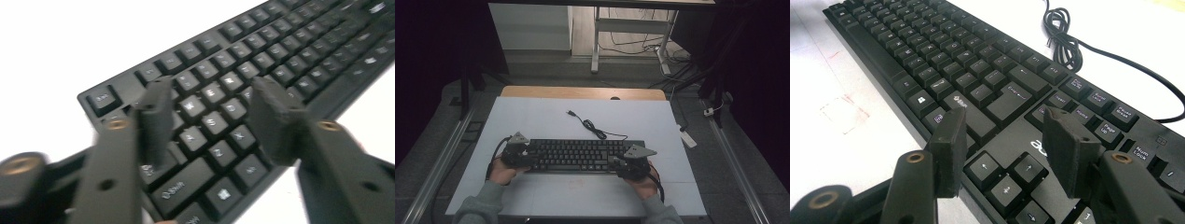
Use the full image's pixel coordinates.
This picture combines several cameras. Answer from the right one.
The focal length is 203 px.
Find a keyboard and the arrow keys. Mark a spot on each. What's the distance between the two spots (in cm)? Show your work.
Keyboard: at (930, 46), depth ≈ 19.5 cm
Arrow keys: at (985, 167), depth ≈ 12.3 cm
Difference in the image plane ≈ 11.1 cm
Depth difference = 19.5 - 12.3 = 7.2 cm
Total distance = √(difference in the image plane² + depth difference²) = √(11.1² + 7.2²) = 13.2 cm
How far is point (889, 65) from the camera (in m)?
0.183
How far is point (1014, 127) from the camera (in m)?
0.142
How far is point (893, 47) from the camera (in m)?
0.197
